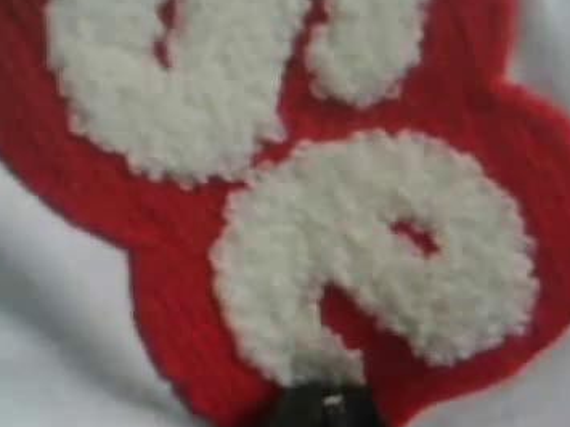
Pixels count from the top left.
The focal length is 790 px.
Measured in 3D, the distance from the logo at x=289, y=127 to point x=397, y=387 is 40 millimetres.
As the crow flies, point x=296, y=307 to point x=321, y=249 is 9 millimetres.
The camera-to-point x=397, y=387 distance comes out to 111 millimetres.
